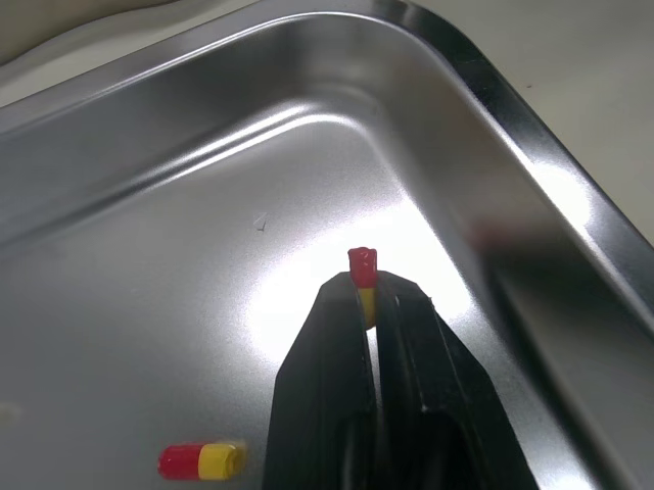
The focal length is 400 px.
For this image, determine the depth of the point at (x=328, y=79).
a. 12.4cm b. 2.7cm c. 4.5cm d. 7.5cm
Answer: a
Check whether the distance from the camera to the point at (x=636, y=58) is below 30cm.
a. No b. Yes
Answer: b
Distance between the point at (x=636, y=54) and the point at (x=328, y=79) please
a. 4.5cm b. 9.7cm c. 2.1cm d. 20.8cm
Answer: b
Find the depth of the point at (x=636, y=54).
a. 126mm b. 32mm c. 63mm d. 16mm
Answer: a
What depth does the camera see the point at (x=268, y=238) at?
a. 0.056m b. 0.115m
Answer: b
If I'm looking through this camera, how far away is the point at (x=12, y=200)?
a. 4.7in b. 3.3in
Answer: a
